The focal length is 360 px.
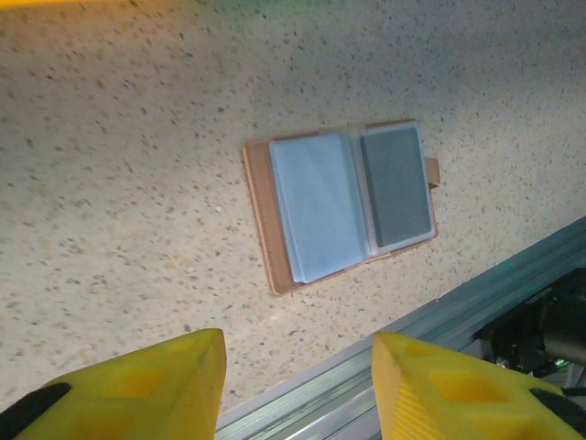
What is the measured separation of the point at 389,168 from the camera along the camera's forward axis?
0.27 metres

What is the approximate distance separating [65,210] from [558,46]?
1.693ft

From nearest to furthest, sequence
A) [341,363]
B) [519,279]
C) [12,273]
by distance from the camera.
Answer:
1. [12,273]
2. [341,363]
3. [519,279]

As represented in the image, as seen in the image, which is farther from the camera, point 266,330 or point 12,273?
point 266,330

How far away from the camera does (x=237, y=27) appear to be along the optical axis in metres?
0.23

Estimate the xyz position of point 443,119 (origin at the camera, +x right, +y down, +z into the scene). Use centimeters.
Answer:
(13.6, -9.0, 32.0)

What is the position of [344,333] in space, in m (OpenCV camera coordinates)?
(0.040, 0.087, 0.272)

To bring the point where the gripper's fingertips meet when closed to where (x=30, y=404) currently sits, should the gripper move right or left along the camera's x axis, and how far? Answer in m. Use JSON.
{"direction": "left", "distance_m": 0.044}

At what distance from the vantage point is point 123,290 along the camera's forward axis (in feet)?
0.66

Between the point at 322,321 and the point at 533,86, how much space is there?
347mm

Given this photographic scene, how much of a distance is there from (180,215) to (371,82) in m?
0.18

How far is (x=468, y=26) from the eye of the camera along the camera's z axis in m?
0.33

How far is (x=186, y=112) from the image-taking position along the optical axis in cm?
21.6

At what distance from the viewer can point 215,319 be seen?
0.741ft

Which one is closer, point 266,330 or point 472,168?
point 266,330

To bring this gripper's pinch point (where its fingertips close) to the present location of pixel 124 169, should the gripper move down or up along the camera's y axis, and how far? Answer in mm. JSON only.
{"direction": "up", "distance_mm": 63}

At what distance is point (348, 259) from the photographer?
261mm

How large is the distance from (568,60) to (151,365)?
0.54 metres

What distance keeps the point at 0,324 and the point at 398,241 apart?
0.835ft

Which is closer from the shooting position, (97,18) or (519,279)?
(97,18)

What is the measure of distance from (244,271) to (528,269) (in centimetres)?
32.9

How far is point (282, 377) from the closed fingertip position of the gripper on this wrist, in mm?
173

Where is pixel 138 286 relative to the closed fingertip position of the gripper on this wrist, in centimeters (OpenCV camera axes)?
(-9.0, 0.4, 11.2)

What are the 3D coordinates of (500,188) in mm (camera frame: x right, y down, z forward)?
(210, -32, 359)

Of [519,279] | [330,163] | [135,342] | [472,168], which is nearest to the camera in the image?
[135,342]

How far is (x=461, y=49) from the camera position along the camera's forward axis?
330 millimetres

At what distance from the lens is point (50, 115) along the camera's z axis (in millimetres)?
184
